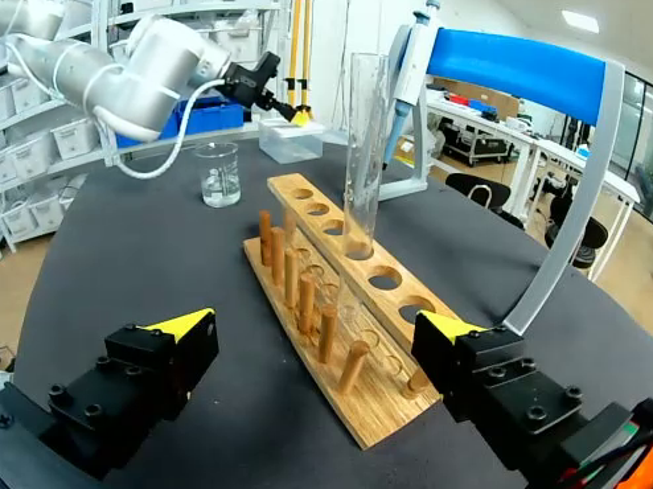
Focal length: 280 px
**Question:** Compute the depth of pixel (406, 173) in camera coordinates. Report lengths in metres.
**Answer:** Around 0.529 metres

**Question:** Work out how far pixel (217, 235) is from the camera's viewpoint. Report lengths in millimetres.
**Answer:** Around 333 millimetres

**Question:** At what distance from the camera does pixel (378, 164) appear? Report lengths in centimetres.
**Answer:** Around 14.7 centimetres

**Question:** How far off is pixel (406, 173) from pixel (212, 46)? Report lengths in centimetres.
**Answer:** Around 43.9 centimetres

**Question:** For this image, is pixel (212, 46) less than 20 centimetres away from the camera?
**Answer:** No

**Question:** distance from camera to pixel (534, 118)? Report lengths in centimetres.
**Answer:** Around 396.2 centimetres

